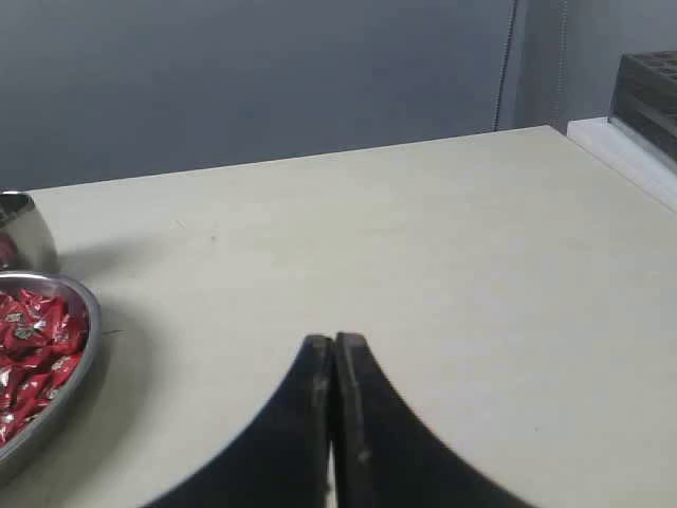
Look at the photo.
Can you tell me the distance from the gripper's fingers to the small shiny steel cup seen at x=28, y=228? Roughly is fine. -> Around 17 in to the small shiny steel cup seen at x=28, y=228.
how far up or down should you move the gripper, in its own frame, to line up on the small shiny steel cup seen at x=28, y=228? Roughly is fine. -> In the gripper's frame, the vertical correction needed to align with the small shiny steel cup seen at x=28, y=228 is 3 in down.
